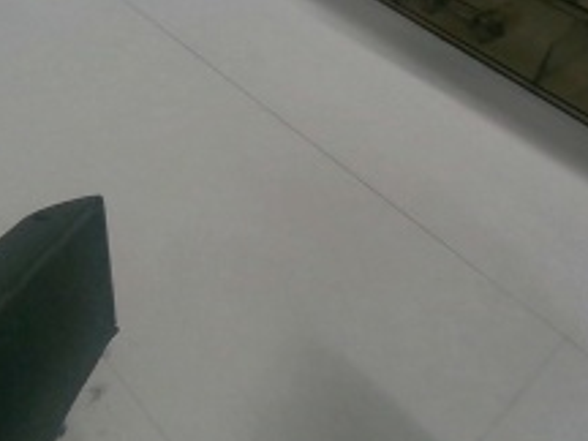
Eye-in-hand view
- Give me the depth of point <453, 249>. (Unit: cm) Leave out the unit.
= 17.1
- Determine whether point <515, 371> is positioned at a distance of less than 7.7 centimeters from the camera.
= nope
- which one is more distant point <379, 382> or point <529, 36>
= point <529, 36>
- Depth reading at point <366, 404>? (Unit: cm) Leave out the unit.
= 14.1
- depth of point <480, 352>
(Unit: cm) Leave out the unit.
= 15.1
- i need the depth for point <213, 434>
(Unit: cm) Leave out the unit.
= 13.5
